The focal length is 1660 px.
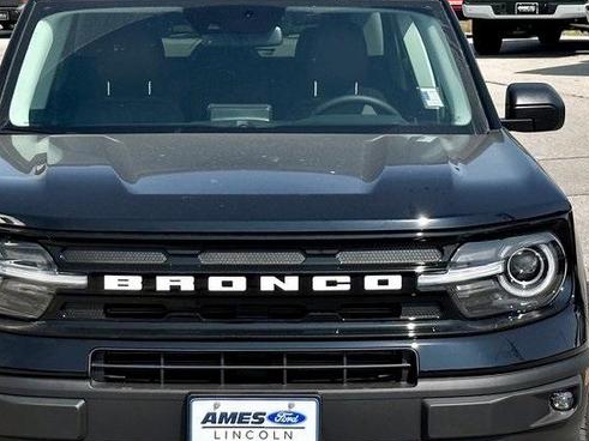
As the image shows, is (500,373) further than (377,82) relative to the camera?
No

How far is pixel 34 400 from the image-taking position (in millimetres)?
4058

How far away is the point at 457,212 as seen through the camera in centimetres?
422

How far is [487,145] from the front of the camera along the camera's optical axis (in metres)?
5.00

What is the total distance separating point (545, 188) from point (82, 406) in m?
1.39

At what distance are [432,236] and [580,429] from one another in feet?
2.39

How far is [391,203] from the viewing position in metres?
4.23

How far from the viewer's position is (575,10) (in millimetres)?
25157

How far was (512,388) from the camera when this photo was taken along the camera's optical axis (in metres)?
4.15

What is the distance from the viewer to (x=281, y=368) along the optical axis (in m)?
4.10

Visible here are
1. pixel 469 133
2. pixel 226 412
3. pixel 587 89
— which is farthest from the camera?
pixel 587 89

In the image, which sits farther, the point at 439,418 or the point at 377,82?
the point at 377,82

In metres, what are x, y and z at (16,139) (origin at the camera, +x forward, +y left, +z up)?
(5.08, 0.86, 0.25)

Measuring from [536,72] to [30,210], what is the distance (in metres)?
19.7

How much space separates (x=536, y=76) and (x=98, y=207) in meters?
19.0

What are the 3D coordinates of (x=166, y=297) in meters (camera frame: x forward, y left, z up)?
(4.11, 0.32, -0.19)

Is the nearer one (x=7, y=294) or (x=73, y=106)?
(x=7, y=294)

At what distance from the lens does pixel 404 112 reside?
5422mm

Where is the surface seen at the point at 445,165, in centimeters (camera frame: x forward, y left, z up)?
(462, -42, 15)

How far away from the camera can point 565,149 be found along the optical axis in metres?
14.7

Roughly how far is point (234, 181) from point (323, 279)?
451 millimetres

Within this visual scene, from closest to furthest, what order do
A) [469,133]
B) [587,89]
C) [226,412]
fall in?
[226,412], [469,133], [587,89]

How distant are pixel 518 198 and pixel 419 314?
445mm
